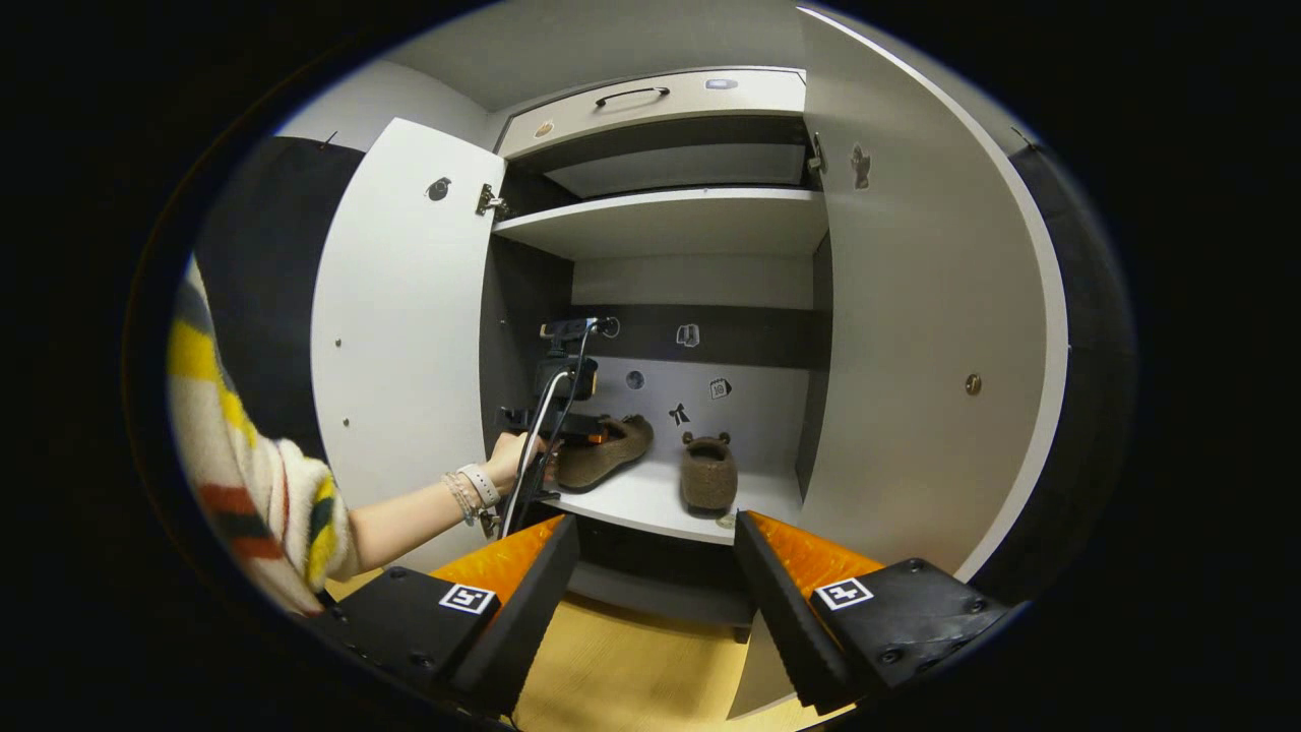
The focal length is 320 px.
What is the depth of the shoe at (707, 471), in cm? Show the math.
Real size: about 7.4 cm
Endpoints: (682, 471), (736, 471)
Size in the image = 736 - 682 = 54 px
Depth = focal length * real size / size in the image = 320 * 7.4 / 54 = 43.9 cm
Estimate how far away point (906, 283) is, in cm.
13.4
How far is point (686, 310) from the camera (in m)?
0.632
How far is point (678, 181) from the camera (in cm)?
57.1
